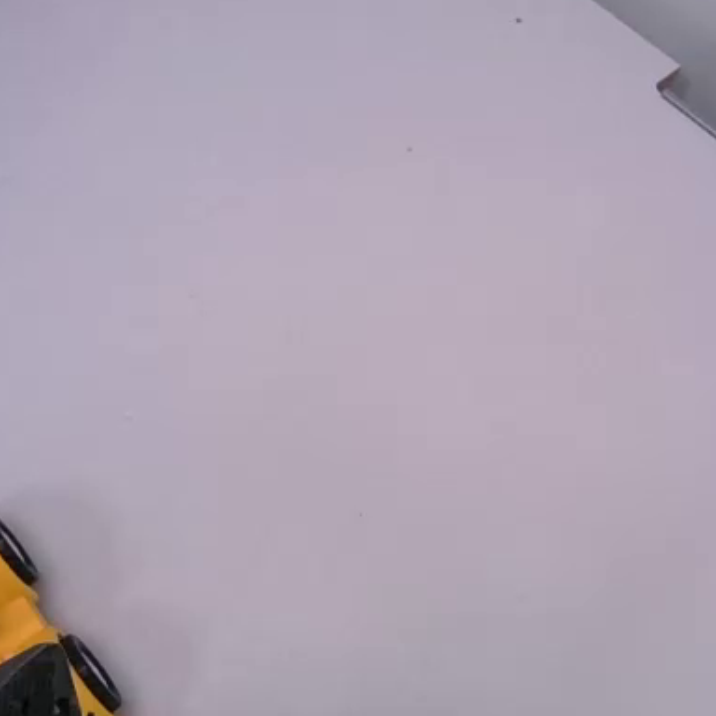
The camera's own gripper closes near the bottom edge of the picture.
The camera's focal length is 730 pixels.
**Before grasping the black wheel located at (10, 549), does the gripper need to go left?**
Yes.

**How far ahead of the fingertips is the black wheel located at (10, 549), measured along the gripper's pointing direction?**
Approx. 10.4 centimeters.

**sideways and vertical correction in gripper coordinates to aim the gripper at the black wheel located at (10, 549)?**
12.5 centimeters left and 5.7 centimeters down.

